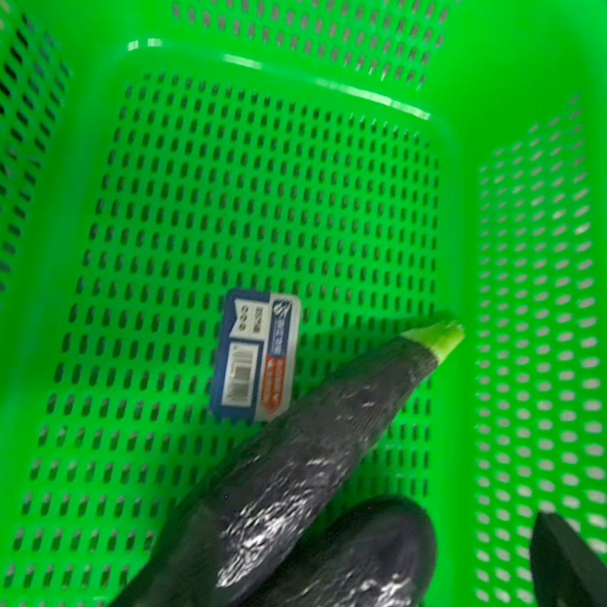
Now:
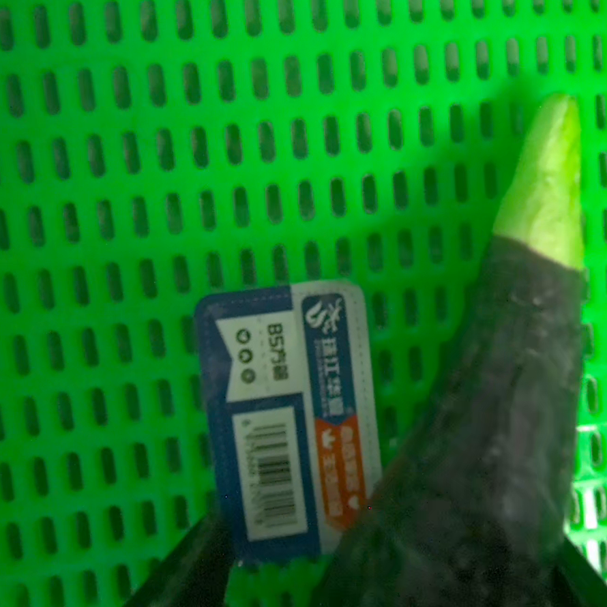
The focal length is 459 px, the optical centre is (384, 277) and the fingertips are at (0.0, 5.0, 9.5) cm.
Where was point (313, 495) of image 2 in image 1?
[258, 389]
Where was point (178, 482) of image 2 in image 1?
[196, 369]
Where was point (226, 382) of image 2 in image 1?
[231, 327]
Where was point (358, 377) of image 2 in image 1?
[290, 340]
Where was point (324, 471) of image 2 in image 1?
[265, 378]
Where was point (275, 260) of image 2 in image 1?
[266, 282]
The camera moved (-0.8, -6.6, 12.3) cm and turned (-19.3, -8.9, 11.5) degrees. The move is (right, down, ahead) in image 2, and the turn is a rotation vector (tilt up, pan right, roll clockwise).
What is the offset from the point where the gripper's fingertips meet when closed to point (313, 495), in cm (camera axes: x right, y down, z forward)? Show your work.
Same point in image 1: (258, 389)
Lens distortion: small
Corrected for the turn = (258, 389) rotated by (19.3, 8.9, -11.5) degrees = (343, 246)
Parallax in y = 246 - 495 = -249 px
Pixels from centre = 246 - 277 = -31 px
Depth = (focal length × move down - pixels from centre × move ahead) / parallax = (459 × (-6.6) - (-31) × 12.3) / (-249) = (-3029.4 - (-381.3)) / (-249) = -2648.1 / (-249) = 10.6 cm
Right of the camera ≈ -1.6 cm
Down from the camera ≈ 4.7 cm
From the fingertips = (right, down, depth) - fingertips = (-1.6, 4.7, 10.6) - (0.0, 5.0, 9.5) = (-1.6, -0.3, 1.1) cm
Would the fingertips close on that exact spot? maybe
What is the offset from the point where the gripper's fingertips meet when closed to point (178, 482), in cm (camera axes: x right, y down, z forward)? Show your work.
Same point in image 1: (196, 369)
Lens distortion: small
Corrected for the turn = (196, 369) rotated by (19.3, 8.9, -11.5) degrees = (283, 239)
Parallax in y = 239 - 482 = -243 px
Pixels from centre = 239 - 277 = -38 px
Depth = (focal length × move down - pixels from centre × move ahead) / parallax = (459 × (-6.6) - (-38) × 12.3) / (-243) = (-3029.4 - (-467.4)) / (-243) = -2562 / (-243) = 10.5 cm
Right of the camera ≈ -4.7 cm
Down from the camera ≈ 4.4 cm
From the fingertips = (right, down, depth) - fingertips = (-4.7, 4.4, 10.5) - (0.0, 5.0, 9.5) = (-4.7, -0.6, 1.0) cm
Would the fingertips close on that exact spot? maybe
